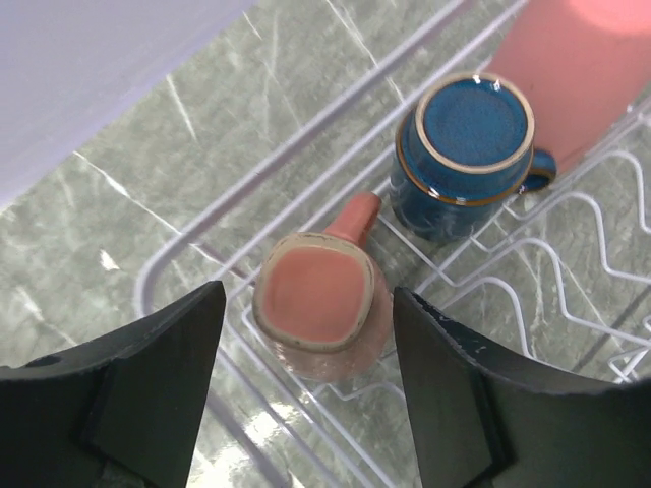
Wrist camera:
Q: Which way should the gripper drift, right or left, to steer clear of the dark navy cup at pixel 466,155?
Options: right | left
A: left
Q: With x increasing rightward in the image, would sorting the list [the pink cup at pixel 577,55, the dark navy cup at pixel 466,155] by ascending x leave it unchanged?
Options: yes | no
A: no
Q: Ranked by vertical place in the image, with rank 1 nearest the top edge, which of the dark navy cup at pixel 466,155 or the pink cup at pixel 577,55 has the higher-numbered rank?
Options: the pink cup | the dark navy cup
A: the dark navy cup
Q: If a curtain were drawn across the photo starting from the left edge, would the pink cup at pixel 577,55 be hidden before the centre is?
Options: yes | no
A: no
